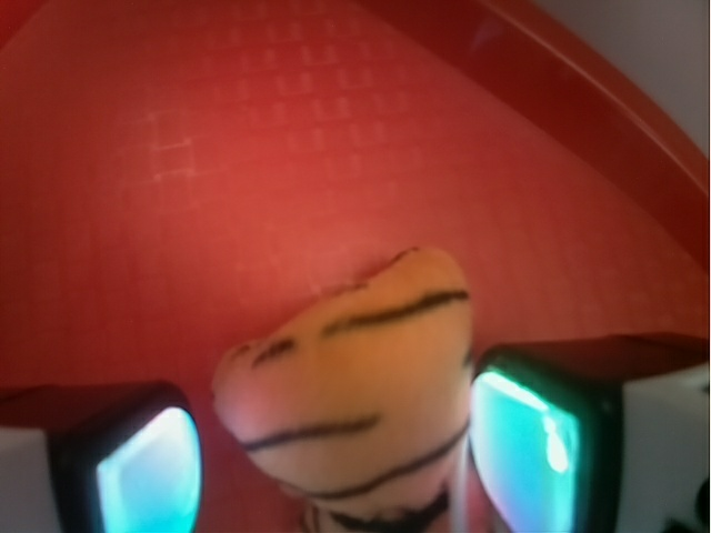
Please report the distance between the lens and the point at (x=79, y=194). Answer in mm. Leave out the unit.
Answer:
93
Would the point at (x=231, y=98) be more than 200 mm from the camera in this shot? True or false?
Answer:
false
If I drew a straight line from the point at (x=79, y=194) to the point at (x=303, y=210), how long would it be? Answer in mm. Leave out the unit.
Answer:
59
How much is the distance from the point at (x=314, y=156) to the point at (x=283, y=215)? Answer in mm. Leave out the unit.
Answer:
18
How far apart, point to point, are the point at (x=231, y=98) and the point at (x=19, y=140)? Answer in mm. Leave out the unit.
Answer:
60
